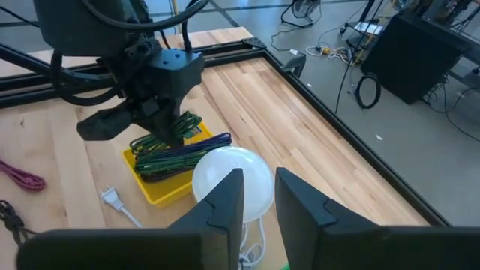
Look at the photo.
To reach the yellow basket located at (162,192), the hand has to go left.
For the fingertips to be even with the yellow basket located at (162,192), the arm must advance 257mm.
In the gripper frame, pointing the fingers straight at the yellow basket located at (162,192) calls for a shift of 141mm left and 178mm down.
